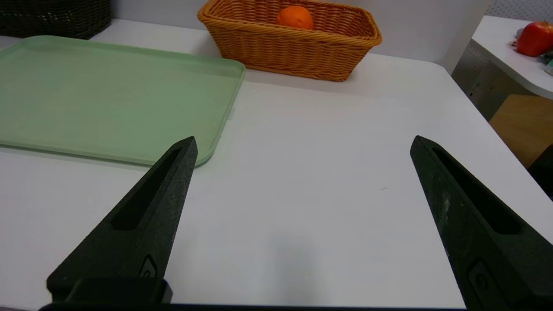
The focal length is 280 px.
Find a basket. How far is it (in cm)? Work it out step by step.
Location: (319, 53)
Edge pixels: (207, 27), (373, 46)
Size in pixels = sqrt((373 - 207)^2 + (46 - 27)^2) = 167 px
Real size ≈ 25.6 cm
Depth = focal length * real size / size in pixels = 280 * 25.6 / 167 = 42.9 cm
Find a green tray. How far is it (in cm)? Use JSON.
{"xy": [102, 100], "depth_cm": 37.3}
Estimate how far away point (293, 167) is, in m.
0.324
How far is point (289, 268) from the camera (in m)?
0.234
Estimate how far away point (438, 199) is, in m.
0.096
